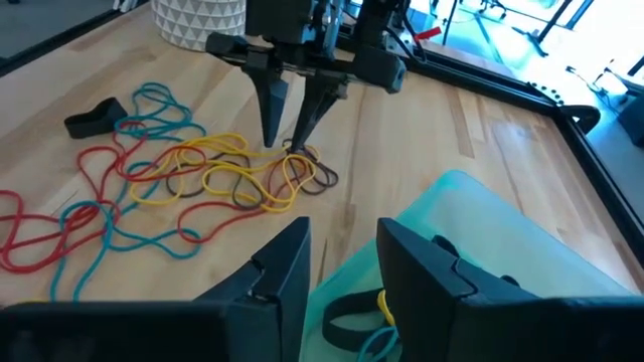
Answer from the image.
**Question:** to line up with the white pot at (188,19), should the gripper go left or right?
**Answer:** left

**Question:** Right or left — which way should the gripper go to line up with the mint-green bin at (459,211)?
**Answer:** right

**Question:** Along the gripper's pointing axis, does a displacement of 10 cm bring the fingertips beyond the plane level with the mint-green bin at (459,211)? Return a boolean.
**Answer:** False

